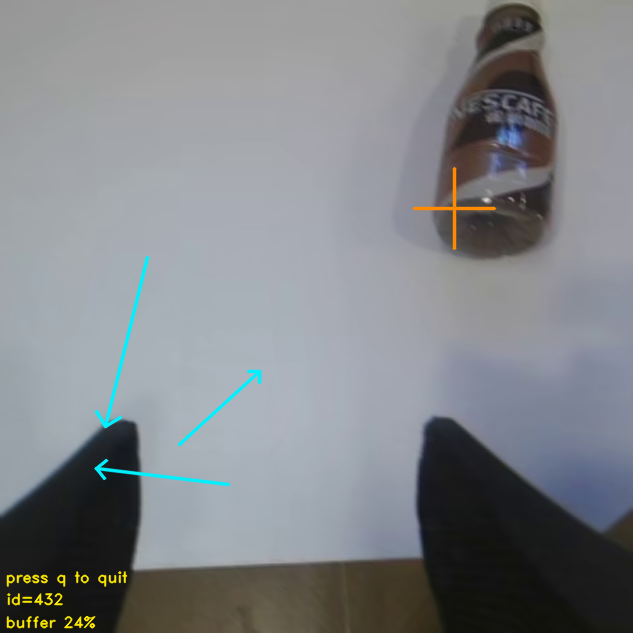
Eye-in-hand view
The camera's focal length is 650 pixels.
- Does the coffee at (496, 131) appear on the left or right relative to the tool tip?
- Right
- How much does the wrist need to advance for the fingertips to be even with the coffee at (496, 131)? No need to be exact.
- 24 cm
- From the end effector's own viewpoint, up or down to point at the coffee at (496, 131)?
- Up
